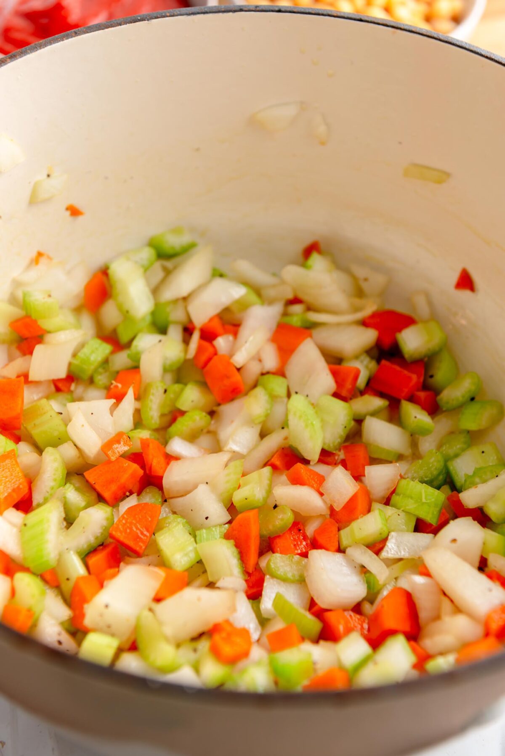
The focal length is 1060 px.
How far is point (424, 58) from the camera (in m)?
0.326
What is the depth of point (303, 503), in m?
0.319
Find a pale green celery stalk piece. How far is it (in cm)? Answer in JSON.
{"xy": [44, 425], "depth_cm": 33.0}
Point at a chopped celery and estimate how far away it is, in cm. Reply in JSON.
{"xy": [42, 537], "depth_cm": 29.4}
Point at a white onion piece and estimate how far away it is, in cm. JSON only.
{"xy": [309, 372], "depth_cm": 35.8}
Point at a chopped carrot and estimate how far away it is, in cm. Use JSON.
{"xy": [245, 537], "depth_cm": 31.0}
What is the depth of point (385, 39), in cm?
32.7
